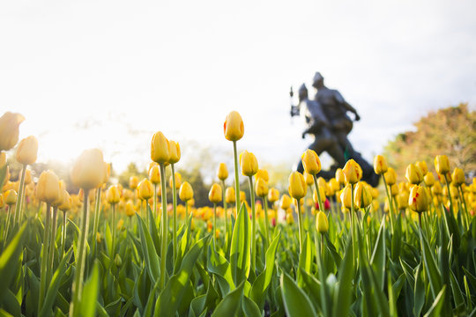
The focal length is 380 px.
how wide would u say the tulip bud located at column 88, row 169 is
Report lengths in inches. 1.9in
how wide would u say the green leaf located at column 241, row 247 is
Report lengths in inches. 1.6in
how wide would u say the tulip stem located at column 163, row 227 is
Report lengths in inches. 0.4in
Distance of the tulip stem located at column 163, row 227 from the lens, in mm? 712mm
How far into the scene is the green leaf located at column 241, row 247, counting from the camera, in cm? 82.1cm
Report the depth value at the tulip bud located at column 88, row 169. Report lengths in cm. 58.9cm
